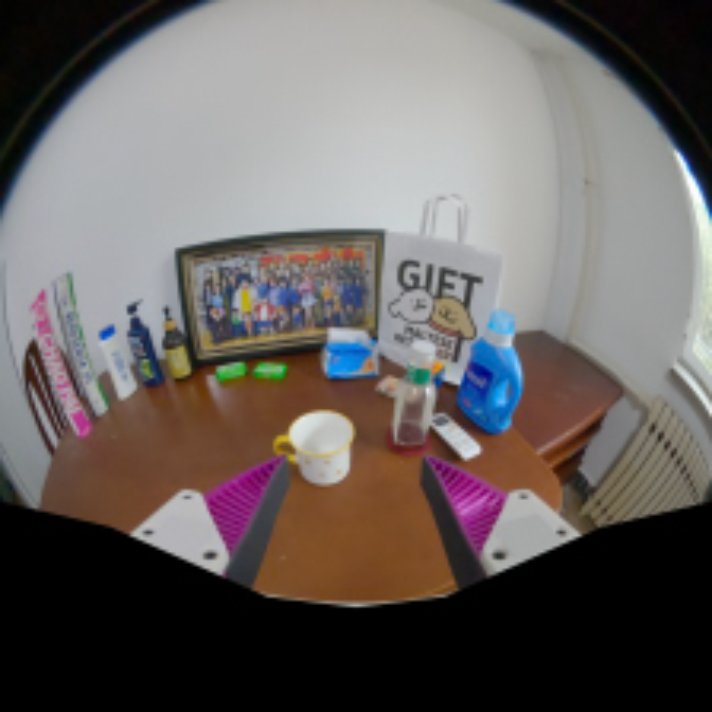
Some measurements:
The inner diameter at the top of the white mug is 8.5 cm.
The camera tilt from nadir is 61 deg.
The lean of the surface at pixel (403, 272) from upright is 3 deg.
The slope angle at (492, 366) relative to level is 89 deg.
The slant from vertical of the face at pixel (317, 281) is 12 deg.
